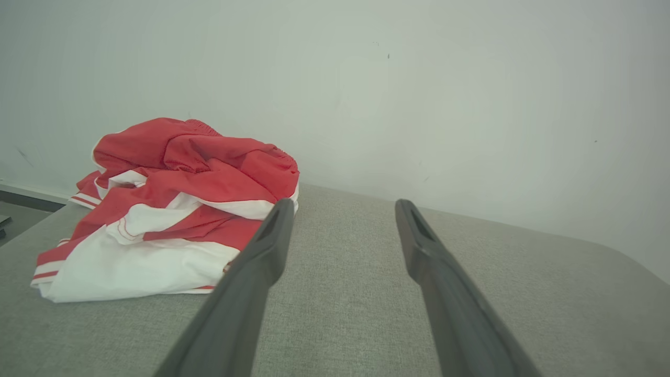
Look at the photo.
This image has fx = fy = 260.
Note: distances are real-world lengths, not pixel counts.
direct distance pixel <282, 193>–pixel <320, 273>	11 centimetres
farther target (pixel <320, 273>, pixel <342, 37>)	pixel <342, 37>
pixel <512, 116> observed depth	59 centimetres
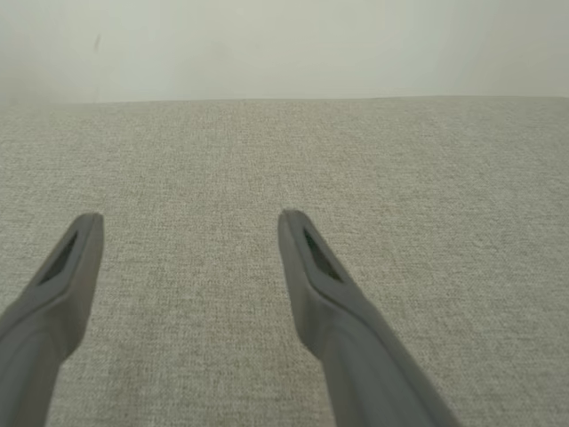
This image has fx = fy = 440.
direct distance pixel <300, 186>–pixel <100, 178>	11 centimetres
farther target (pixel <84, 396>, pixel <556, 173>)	pixel <556, 173>
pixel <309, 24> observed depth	49 centimetres
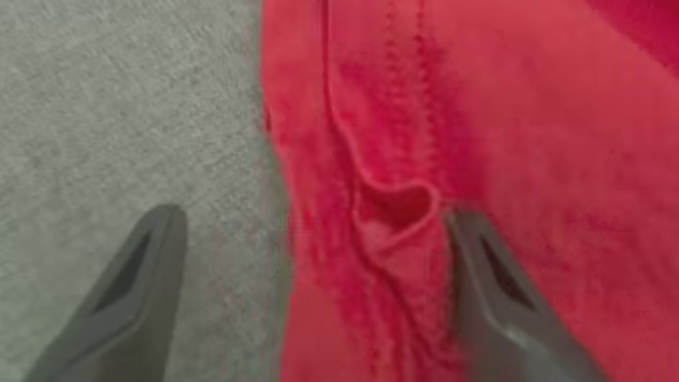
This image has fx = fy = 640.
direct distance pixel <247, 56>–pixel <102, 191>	4 centimetres
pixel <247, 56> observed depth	12 centimetres
